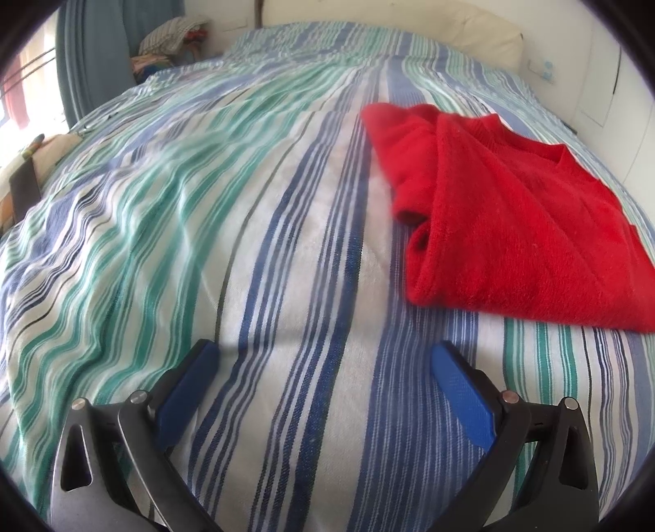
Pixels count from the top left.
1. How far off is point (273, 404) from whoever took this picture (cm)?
Its depth is about 6.9 cm.
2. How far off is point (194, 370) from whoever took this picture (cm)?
Its depth is about 6.8 cm.
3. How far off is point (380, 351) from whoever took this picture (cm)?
Its depth is about 8.2 cm.
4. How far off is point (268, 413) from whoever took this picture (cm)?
Its depth is about 6.7 cm.
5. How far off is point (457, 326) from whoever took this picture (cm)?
Its depth is about 9.0 cm.
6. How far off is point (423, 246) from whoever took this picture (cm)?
Its depth is about 10.6 cm.
